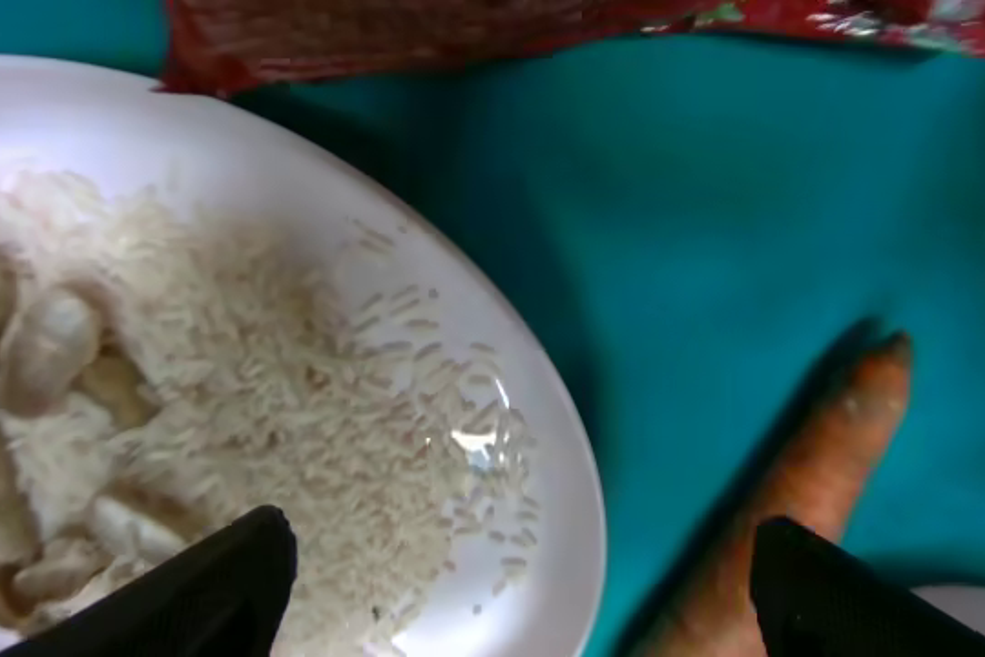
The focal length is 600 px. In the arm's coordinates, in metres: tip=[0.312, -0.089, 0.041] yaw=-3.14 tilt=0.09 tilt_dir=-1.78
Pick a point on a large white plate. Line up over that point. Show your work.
Large white plate: pixel (51, 115)
Going straight down, the gripper lands at: (518, 417)
Gap right in the picture ~ -0.077 m
Gap up in the picture ~ 0.063 m
Picture right, in the arm's axes = (cos(yaw), sin(yaw)) = (cos(-3.14), sin(-3.14)) = (-1.000, -0.002)
Picture up, in the arm's axes = (-sin(yaw), cos(yaw)) = (0.002, -1.000)
Move = gap right * picture right + gap up * picture up = -0.077 * (-1.000, -0.002) + 0.063 * (0.002, -1.000) = (0.077, -0.063) m
Target = tip + move = (0.312, -0.089) + (0.077, -0.063) = (0.389, -0.152) m
Length of the move = sqrt(0.077**2 + (-0.063)**2) = 0.099 m
Lined up before the move (within 0.02 m)? 0.099 >= 0.02, so no
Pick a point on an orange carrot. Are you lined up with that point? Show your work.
Orange carrot: pixel (808, 490)
Going straight down, the gripper lands at: (518, 417)
Gap right in the picture ~ 0.059 m
Gap up in the picture ~ -0.006 m
Picture right, in the arm's axes = (cos(yaw), sin(yaw)) = (cos(-3.14), sin(-3.14)) = (-1.000, -0.002)
Picture up, in the arm's axes = (-sin(yaw), cos(yaw)) = (0.002, -1.000)
Move = gap right * picture right + gap up * picture up = 0.059 * (-1.000, -0.002) + (-0.006) * (0.002, -1.000) = (-0.059, 0.006) m
Target = tip + move = (0.312, -0.089) + (-0.059, 0.006) = (0.253, -0.083) m
Length of the move = sqrt((-0.059)**2 + 0.006**2) = 0.059 m
Lined up (within 0.02 m)? 0.059 >= 0.02, so no
